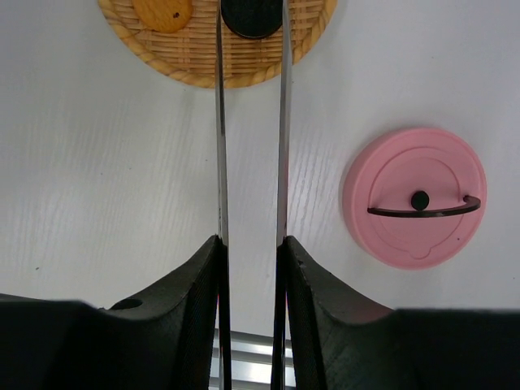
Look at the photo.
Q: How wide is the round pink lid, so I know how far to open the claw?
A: Somewhere near 12.5 centimeters.
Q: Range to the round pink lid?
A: The round pink lid sits about 26.4 centimeters away.
